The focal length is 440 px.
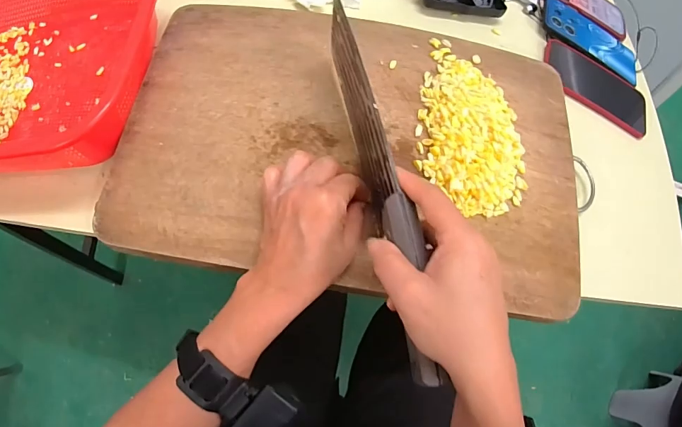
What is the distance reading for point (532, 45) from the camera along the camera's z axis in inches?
19.69

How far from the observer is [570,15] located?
1.677 ft

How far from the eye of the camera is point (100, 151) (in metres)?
0.352

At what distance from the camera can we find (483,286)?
0.225 metres

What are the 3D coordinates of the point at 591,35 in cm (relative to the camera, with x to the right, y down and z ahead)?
(36.3, -25.3, 50.7)

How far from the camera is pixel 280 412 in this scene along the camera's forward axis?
289 mm

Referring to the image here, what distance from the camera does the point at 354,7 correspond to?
0.489 metres

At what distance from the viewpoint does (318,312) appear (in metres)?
0.561

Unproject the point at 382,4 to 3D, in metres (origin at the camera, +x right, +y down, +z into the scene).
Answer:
(0.058, -0.259, 0.499)

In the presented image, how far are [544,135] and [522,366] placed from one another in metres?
0.931

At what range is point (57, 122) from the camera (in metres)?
0.386

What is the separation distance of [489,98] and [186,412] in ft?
1.273

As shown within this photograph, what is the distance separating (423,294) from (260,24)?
0.338 m

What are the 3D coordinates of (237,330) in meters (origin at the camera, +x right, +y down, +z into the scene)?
(-0.070, 0.080, 0.286)

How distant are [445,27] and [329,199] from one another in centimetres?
32.8

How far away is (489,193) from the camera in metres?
0.373

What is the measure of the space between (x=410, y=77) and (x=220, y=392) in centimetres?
33.7
